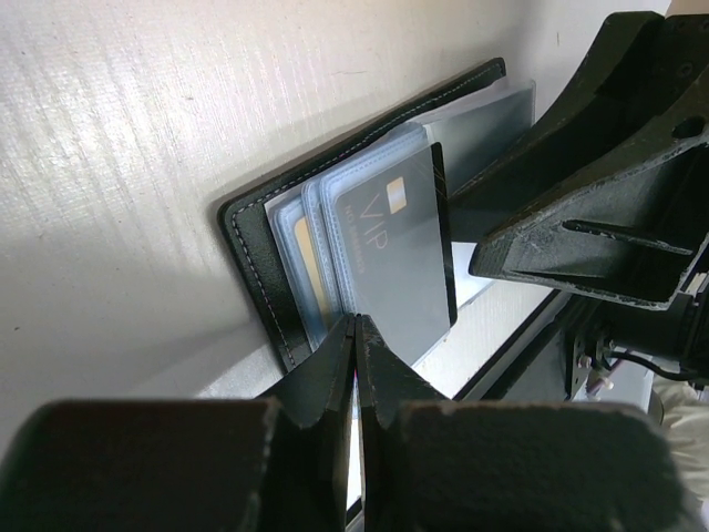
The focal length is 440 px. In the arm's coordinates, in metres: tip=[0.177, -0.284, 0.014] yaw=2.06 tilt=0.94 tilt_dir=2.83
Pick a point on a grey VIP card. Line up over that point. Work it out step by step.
Grey VIP card: at (388, 232)
Where the gripper would land: (336, 316)
Gap right in the image ≈ 0.010 m
Gap up in the image ≈ 0.031 m
Image right, in the arm's axes = (cos(yaw), sin(yaw)) = (cos(2.06), sin(2.06)) = (-0.470, 0.883)
Image up, in the arm's axes = (-sin(yaw), cos(yaw)) = (-0.883, -0.470)
Move = gap right × image right + gap up × image up = 0.010 × (-0.470, 0.883) + 0.031 × (-0.883, -0.470) = (-0.032, -0.006) m
Goal = tip + move = (0.177, -0.284) + (-0.032, -0.006) = (0.145, -0.290) m
Length of the move = √((-0.032)² + (-0.006)²) = 0.033 m
Lined up to begin with (within 0.02 m)? 0.033 ≥ 0.02, so no
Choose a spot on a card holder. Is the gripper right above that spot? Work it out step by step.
Card holder: at (242, 218)
Where the gripper would land: (336, 316)
Gap right in the image ≈ -0.037 m
Gap up in the image ≈ 0.039 m
Image right, in the arm's axes = (cos(yaw), sin(yaw)) = (cos(2.06), sin(2.06)) = (-0.470, 0.883)
Image up, in the arm's axes = (-sin(yaw), cos(yaw)) = (-0.883, -0.470)
Move = gap right × image right + gap up × image up = -0.037 × (-0.470, 0.883) + 0.039 × (-0.883, -0.470) = (-0.017, -0.051) m
Goal = tip + move = (0.177, -0.284) + (-0.017, -0.051) = (0.160, -0.335) m
Length of the move = √((-0.017)² + (-0.051)²) = 0.054 m
Lined up (within 0.02 m)? 0.054 ≥ 0.02, so no
